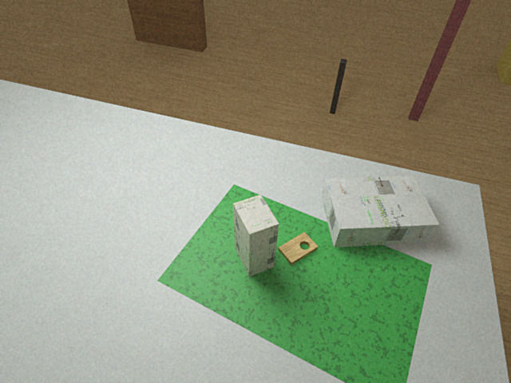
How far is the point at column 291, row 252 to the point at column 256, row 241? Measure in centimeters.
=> 13.8 centimeters
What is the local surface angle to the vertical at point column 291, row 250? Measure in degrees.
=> 90 degrees
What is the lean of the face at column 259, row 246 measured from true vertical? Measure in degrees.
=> 0 degrees
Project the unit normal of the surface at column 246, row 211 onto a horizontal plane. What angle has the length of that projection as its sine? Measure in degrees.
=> 0 degrees
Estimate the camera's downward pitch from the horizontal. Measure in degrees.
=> 48 degrees
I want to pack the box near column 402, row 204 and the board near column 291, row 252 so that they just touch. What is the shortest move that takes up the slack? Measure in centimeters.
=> 3.7 centimeters
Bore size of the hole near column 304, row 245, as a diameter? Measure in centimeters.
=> 2.2 centimeters
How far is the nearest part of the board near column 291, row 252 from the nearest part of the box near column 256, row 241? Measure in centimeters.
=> 2.6 centimeters
